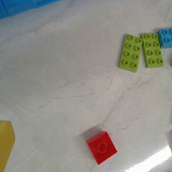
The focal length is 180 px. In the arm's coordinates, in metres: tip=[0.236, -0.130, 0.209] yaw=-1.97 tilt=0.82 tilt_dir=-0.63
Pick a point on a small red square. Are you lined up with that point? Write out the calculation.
Small red square: pixel (101, 147)
Going straight down, the gripper lands at: (73, 127)
Gap right in the picture ~ 0.038 m
Gap up in the picture ~ -0.026 m
Picture right, in the arm's axes = (cos(yaw), sin(yaw)) = (cos(-1.97), sin(-1.97)) = (-0.389, -0.921)
Picture up, in the arm's axes = (-sin(yaw), cos(yaw)) = (0.921, -0.389)
Move = gap right * picture right + gap up * picture up = 0.038 * (-0.389, -0.921) + (-0.026) * (0.921, -0.389) = (-0.039, -0.025) m
New position = tip + move = (0.236, -0.130) + (-0.039, -0.025) = (0.197, -0.155) m
Distance to move = sqrt((-0.039)**2 + (-0.025)**2) = 0.046 m
Lined up (within 0.02 m)? 0.046 >= 0.02, so no
